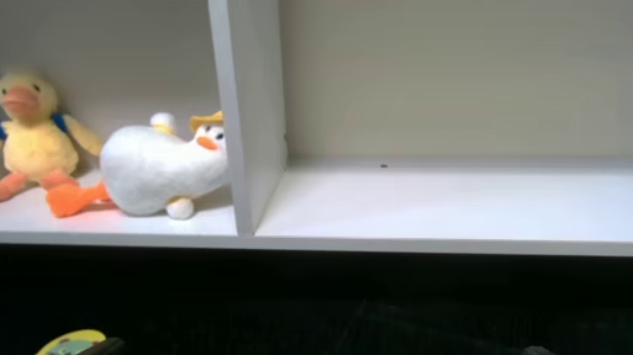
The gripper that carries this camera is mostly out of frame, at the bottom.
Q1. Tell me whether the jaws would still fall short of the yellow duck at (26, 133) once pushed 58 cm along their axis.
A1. No.

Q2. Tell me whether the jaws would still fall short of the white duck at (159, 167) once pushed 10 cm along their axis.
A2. Yes.

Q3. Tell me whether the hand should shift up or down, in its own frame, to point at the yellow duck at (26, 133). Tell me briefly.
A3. It's down.

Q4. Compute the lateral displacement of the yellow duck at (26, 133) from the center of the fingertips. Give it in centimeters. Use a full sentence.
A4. Taken left-right from the claw, the yellow duck at (26, 133) is located 30.2 cm to the left.

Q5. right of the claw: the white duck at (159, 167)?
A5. No.

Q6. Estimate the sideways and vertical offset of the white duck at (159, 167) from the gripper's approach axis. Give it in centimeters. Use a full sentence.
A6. Move the gripper 14.0 cm to the left and 4.1 cm down.

